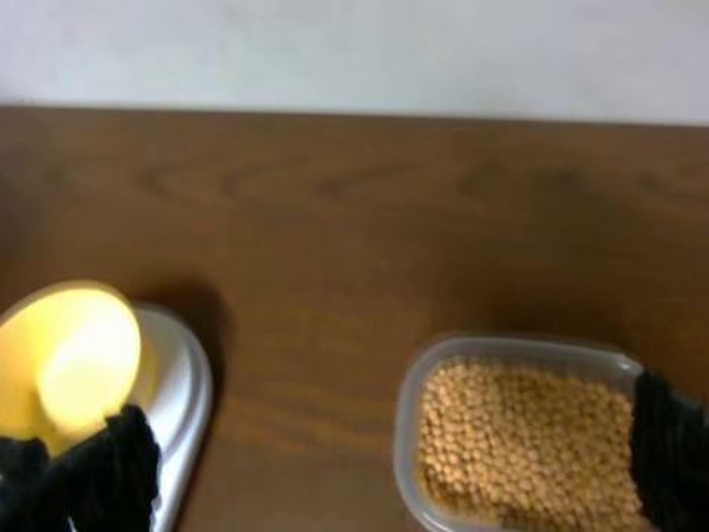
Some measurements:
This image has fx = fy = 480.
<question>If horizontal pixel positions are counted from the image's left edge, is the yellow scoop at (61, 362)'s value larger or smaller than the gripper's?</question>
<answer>smaller</answer>
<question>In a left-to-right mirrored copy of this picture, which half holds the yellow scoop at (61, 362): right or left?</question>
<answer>right</answer>
